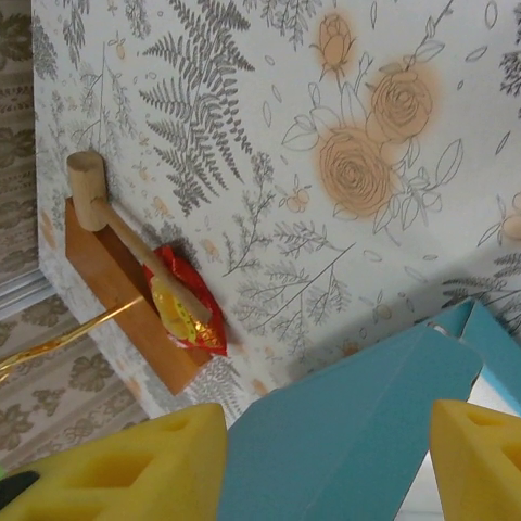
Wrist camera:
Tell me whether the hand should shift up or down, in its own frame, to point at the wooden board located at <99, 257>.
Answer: Down.
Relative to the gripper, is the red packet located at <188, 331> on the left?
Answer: Yes.
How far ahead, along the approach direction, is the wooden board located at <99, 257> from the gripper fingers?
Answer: Roughly 319 millimetres.
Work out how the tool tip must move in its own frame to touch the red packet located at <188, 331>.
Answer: Left 113 millimetres / down 133 millimetres / forward 228 millimetres.
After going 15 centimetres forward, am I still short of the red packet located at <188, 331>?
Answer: Yes.
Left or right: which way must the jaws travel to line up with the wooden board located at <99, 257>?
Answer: Left.
